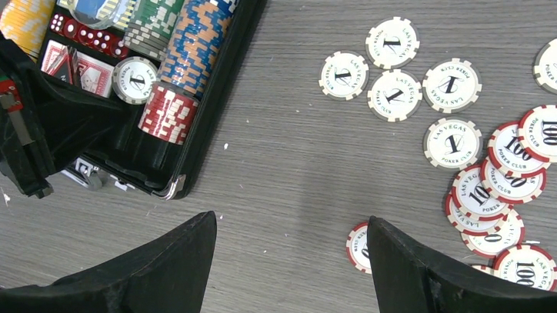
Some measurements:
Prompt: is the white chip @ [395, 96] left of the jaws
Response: no

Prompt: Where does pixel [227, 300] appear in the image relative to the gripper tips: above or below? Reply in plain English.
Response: Pixel [227, 300] appears below the gripper tips in the image.

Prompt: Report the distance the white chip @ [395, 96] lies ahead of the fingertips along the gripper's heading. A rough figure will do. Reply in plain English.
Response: Looks like 13 centimeters.

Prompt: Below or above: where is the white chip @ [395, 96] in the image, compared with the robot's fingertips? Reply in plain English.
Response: In the image, the white chip @ [395, 96] is above the robot's fingertips.

